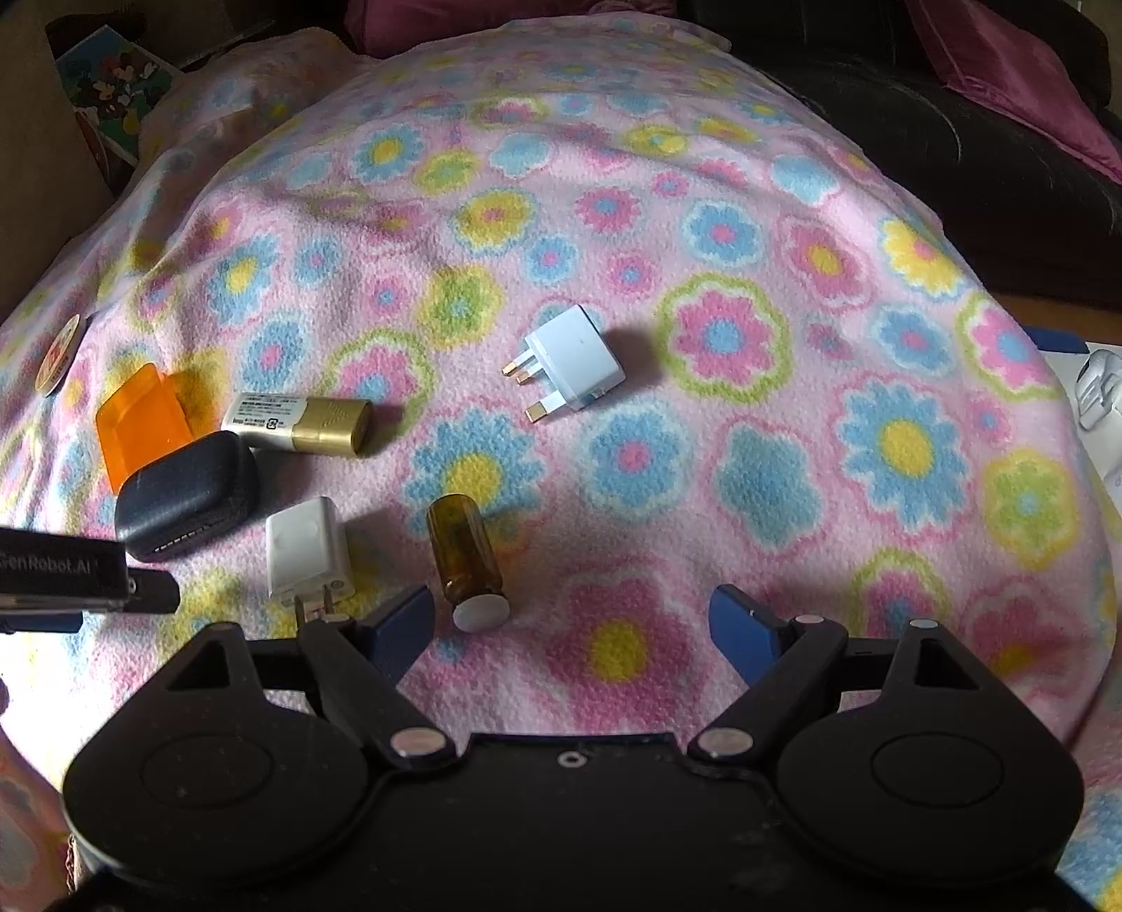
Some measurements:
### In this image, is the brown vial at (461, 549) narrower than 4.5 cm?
yes

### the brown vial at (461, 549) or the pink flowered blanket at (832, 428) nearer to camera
the brown vial

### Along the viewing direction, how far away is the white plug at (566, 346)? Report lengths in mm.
215 mm

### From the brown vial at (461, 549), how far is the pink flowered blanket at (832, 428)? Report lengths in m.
0.160 m

